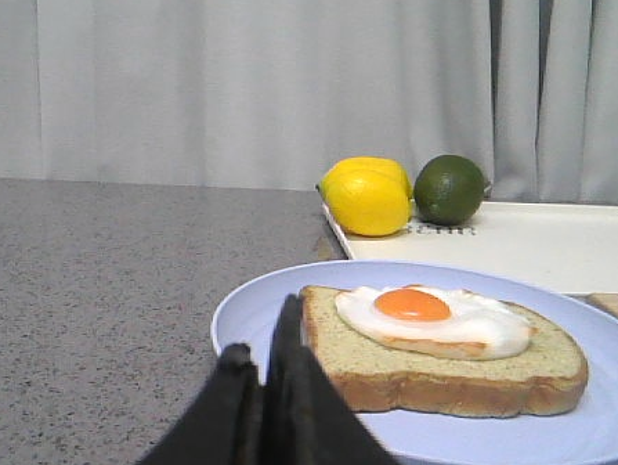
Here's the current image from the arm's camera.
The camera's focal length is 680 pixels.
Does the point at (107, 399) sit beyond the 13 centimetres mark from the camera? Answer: Yes
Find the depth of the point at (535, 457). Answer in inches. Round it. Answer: 12 inches
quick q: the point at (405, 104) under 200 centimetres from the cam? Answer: Yes
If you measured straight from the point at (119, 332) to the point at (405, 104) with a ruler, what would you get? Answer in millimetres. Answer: 505 millimetres
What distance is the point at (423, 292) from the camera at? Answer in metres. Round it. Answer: 0.38 metres
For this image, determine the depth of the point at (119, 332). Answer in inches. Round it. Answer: 16 inches
